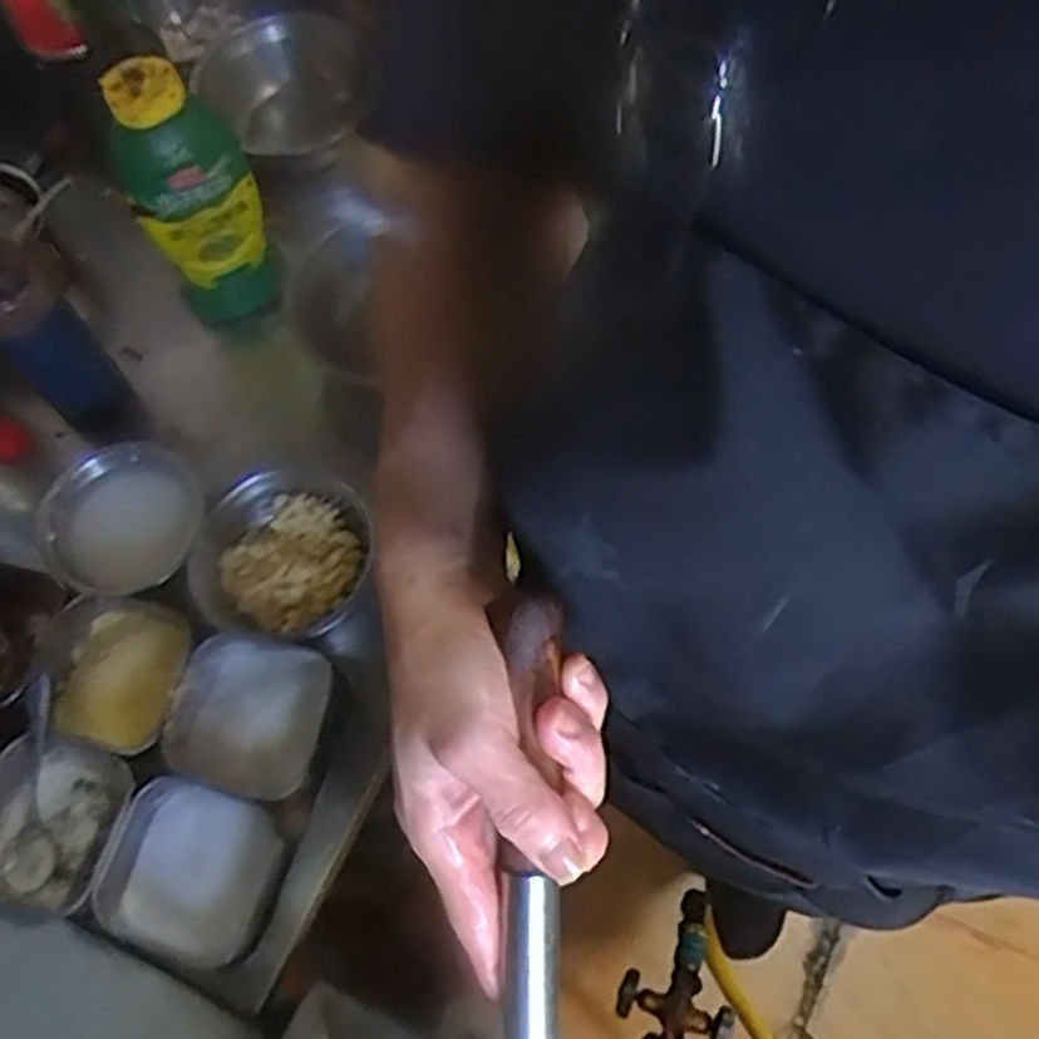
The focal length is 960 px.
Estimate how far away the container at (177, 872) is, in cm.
65.2
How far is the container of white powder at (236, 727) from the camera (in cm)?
68.4
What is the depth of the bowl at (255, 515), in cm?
74.4
